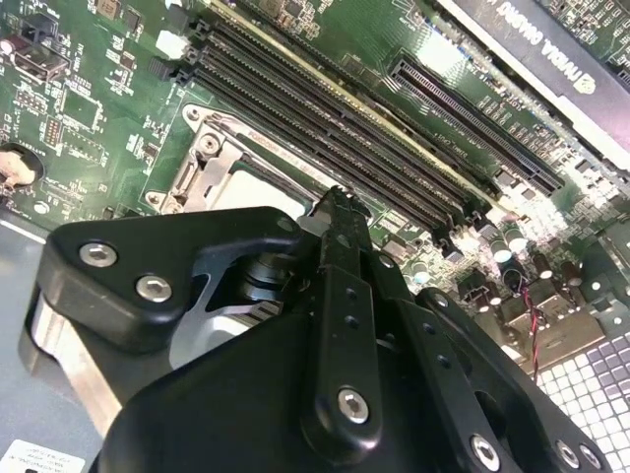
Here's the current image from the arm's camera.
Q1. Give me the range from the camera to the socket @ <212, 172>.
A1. That's 7.1 in.

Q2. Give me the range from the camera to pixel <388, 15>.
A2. That's 5.5 in.

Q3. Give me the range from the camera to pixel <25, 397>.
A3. That's 6.9 in.

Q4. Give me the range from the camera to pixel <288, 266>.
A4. That's 4.3 in.

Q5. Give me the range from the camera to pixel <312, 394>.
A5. That's 2.5 in.

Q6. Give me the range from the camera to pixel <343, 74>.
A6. That's 6.0 in.

